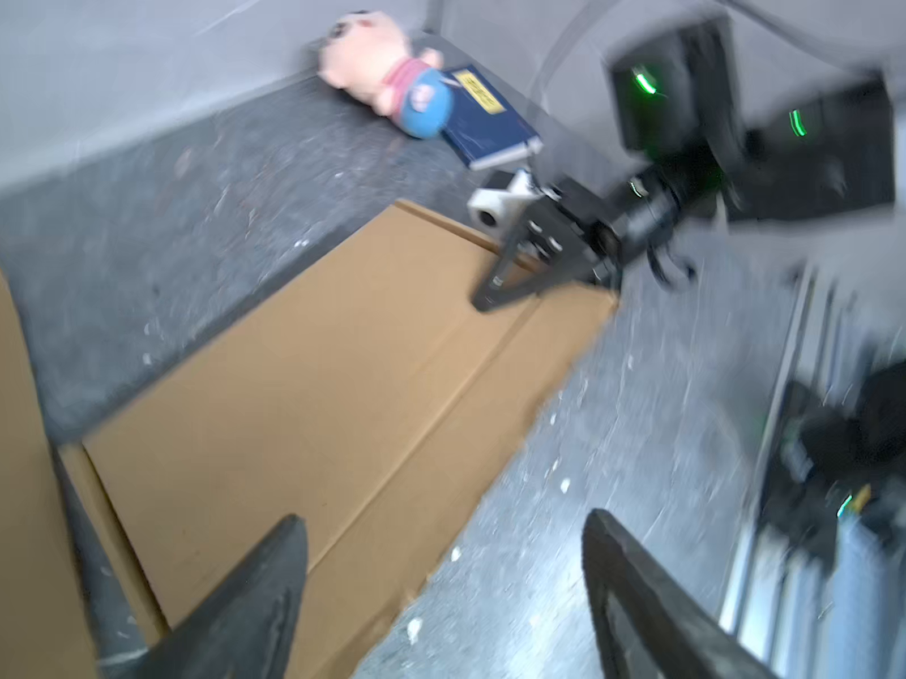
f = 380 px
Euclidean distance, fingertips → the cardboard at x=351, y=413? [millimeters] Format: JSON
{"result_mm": 147}

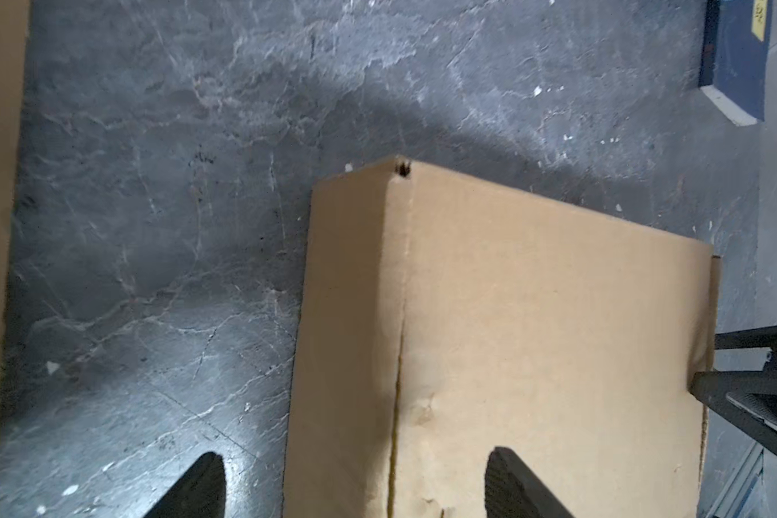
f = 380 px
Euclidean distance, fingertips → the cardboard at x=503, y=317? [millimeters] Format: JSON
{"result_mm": 75}

